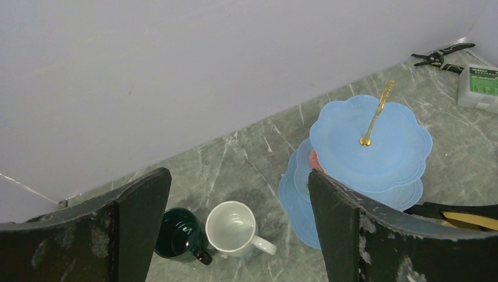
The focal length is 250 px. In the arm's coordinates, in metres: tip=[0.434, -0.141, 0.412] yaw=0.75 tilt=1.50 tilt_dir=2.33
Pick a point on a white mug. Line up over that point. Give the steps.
White mug: at (232, 228)
Going straight down, the gripper lands at: (273, 272)
Gap right in the picture ≈ -0.079 m
Gap up in the picture ≈ 0.080 m
Picture right, in the arm's axes = (cos(yaw), sin(yaw)) = (cos(0.75), sin(0.75)) = (0.732, 0.682)
Picture up, in the arm's axes = (-sin(yaw), cos(yaw)) = (-0.682, 0.732)
Move = gap right × picture right + gap up × picture up = -0.079 × (0.732, 0.682) + 0.080 × (-0.682, 0.732) = (-0.112, 0.005) m
New position = tip + move = (0.434, -0.141) + (-0.112, 0.005) = (0.322, -0.136) m
Length of the move = √((-0.112)² + 0.005²) = 0.112 m
Already lined up (within 0.02 m)? 0.112 ≥ 0.02, so no
